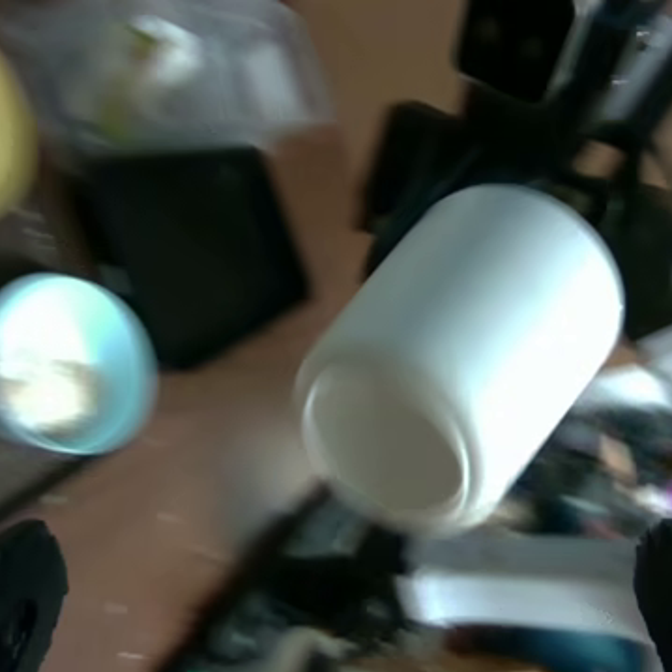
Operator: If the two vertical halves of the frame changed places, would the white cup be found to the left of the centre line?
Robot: Yes
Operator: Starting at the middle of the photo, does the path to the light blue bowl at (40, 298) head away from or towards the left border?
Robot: Towards
